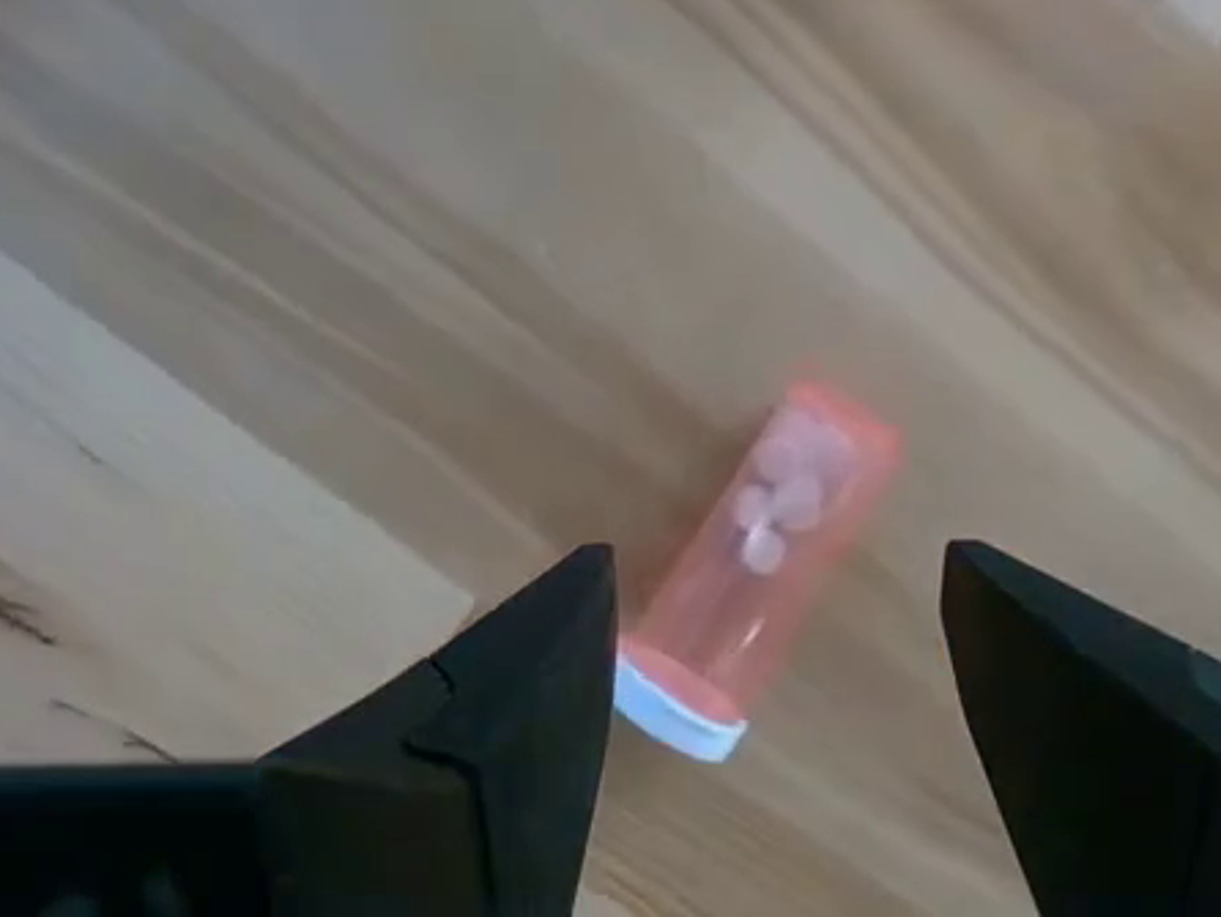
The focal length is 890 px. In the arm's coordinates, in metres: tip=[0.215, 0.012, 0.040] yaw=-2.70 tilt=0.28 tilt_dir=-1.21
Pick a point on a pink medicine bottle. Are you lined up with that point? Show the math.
Pink medicine bottle: at (707, 641)
Going straight down, the gripper lands at: (763, 504)
Error right in the image: about -0.011 m
Error up in the image: about -0.026 m
Image right, in the arm's axes = (cos(yaw), sin(yaw)) = (cos(-2.70), sin(-2.70)) = (-0.904, -0.427)
Image up, in the arm's axes = (-sin(yaw), cos(yaw)) = (0.427, -0.904)
Move = error right * image right + error up * image up = -0.011 * (-0.904, -0.427) + (-0.026) * (0.427, -0.904) = (-0.001, 0.028) m
Goal = tip + move = (0.215, 0.012) + (-0.001, 0.028) = (0.214, 0.040) m
Distance to move = sqrt((-0.001)^2 + 0.028^2) = 0.028 m
Lined up (within 0.02 m)? 0.028 >= 0.02, so no
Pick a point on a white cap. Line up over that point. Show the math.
White cap: at (658, 715)
Going straight down, the gripper lands at: (763, 504)
Error right in the image: about -0.019 m
Error up in the image: about -0.034 m
Image right, in the arm's axes = (cos(yaw), sin(yaw)) = (cos(-2.70), sin(-2.70)) = (-0.904, -0.427)
Image up, in the arm's axes = (-sin(yaw), cos(yaw)) = (0.427, -0.904)
Move = error right * image right + error up * image up = -0.019 * (-0.904, -0.427) + (-0.034) * (0.427, -0.904) = (0.003, 0.039) m
Goal = tip + move = (0.215, 0.012) + (0.003, 0.039) = (0.218, 0.051) m
Distance to move = sqrt(0.003^2 + 0.039^2) = 0.039 m
Already lined up (within 0.02 m)? 0.039 >= 0.02, so no
